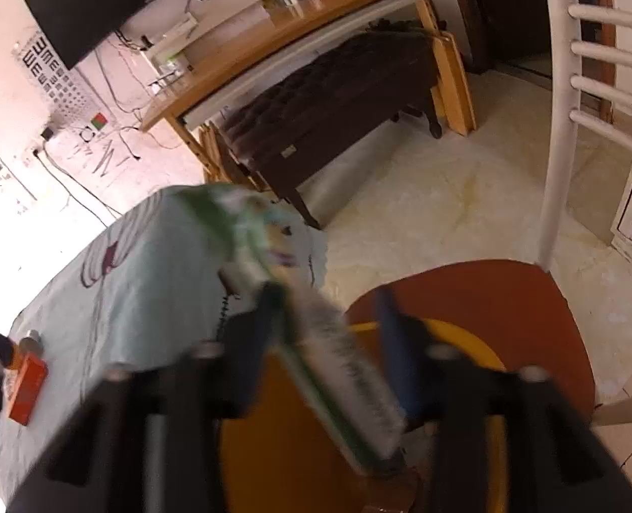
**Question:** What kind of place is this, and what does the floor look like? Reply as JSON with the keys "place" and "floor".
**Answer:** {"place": "a room in a home", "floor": "shiny beige tiles"}

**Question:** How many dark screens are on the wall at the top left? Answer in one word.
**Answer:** One

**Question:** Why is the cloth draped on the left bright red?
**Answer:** It isn't red; it's pale blue-grey.

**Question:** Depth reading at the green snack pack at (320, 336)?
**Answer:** Its depth is about 10.9 centimetres.

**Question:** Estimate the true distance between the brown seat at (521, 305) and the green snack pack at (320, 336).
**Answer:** My estimate is 39.1 centimetres.

